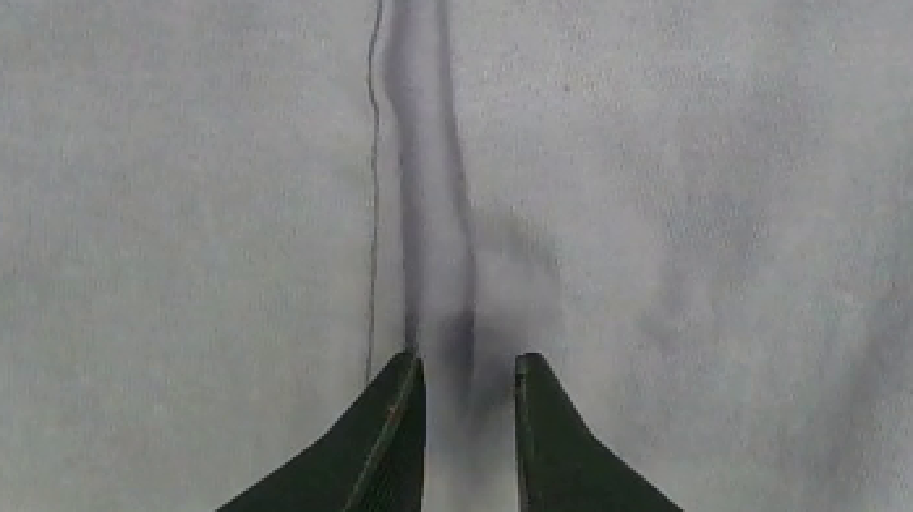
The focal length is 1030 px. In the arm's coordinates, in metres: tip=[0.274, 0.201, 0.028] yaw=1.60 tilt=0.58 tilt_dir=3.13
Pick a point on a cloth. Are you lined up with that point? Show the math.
Cloth: at (200, 9)
Where the gripper would land: (465, 347)
Gap right in the image ≈ -0.035 m
Gap up in the image ≈ 0.052 m
Image right, in the arm's axes = (cos(yaw), sin(yaw)) = (cos(1.60), sin(1.60)) = (-0.029, 1.000)
Image up, in the arm's axes = (-sin(yaw), cos(yaw)) = (-1.000, -0.029)
Move = gap right × image right + gap up × image up = -0.035 × (-0.029, 1.000) + 0.052 × (-1.000, -0.029) = (-0.051, -0.037) m
Target = tip + move = (0.274, 0.201) + (-0.051, -0.037) = (0.223, 0.164) m
Length of the move = √((-0.051)² + (-0.037)²) = 0.063 m
Lined up (within 0.02 m)? 0.063 ≥ 0.02, so no
